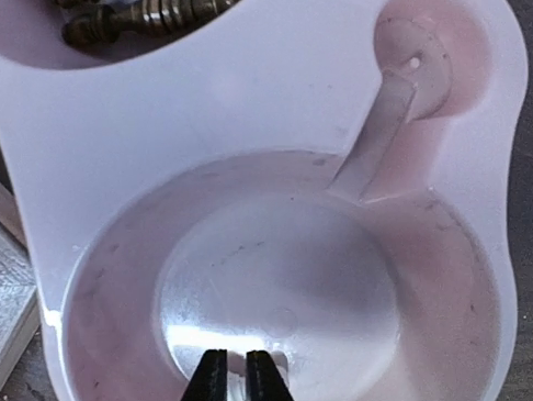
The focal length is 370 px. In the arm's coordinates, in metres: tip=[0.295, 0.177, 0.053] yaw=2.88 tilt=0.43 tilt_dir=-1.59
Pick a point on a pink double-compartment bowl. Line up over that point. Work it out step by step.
Pink double-compartment bowl: pixel (364, 82)
Going straight down, the gripper lands at: (246, 320)
Offset right in the image ≈ 0.031 m
Offset up in the image ≈ 0.074 m
Image right, in the arm's axes = (cos(yaw), sin(yaw)) = (cos(2.88), sin(2.88)) = (-0.966, 0.259)
Image up, in the arm's axes = (-sin(yaw), cos(yaw)) = (-0.259, -0.966)
Move = offset right · image right + offset up · image up = 0.031 · (-0.966, 0.259) + 0.074 · (-0.259, -0.966) = (-0.049, -0.063) m
Target = tip + move = (0.295, 0.177) + (-0.049, -0.063) = (0.246, 0.114) m
Distance to move = √((-0.049)² + (-0.063)²) = 0.080 m
Lined up to begin with (within 0.02 m)? 0.080 ≥ 0.02, so no
